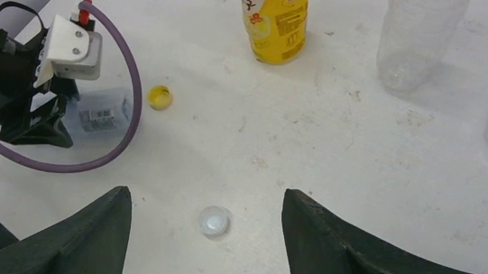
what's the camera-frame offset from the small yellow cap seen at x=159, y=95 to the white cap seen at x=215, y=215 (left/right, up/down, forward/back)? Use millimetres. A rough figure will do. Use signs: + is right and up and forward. 72, -139, -93
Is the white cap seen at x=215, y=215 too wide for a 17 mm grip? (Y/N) Y
